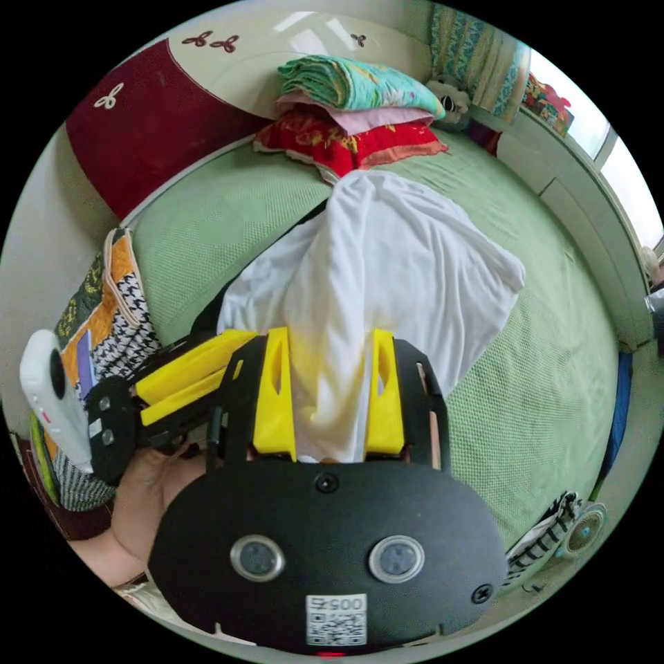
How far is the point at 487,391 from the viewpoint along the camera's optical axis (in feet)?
0.822

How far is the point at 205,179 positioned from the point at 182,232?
8.74 inches

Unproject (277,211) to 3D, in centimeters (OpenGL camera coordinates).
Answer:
(-11.1, 26.2, -35.4)

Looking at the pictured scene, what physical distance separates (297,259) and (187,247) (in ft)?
1.040

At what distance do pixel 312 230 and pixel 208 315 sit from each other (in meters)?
0.158

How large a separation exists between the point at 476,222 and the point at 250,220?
546mm

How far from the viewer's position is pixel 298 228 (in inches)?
8.25

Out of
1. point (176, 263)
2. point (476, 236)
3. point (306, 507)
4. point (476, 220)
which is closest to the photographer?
point (306, 507)

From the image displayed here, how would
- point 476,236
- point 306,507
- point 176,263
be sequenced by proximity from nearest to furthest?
point 306,507
point 476,236
point 176,263

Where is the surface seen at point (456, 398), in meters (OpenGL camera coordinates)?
(0.191, -0.095, -0.247)

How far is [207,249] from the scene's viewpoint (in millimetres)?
322

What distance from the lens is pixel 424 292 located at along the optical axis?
18.1 cm

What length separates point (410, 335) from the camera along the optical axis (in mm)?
181

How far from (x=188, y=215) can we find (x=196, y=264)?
0.601 ft

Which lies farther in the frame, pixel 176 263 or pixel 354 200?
pixel 176 263

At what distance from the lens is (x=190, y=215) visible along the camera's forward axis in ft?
1.137

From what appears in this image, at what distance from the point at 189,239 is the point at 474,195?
78.8 cm

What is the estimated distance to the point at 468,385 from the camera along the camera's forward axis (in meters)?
0.254

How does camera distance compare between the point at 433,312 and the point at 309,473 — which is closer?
the point at 309,473

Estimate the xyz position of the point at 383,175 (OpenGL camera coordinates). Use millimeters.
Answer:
(71, 215, -202)

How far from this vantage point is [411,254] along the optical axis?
0.602 ft

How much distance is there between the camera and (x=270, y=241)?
32.7 centimetres

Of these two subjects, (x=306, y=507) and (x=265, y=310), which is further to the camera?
(x=265, y=310)
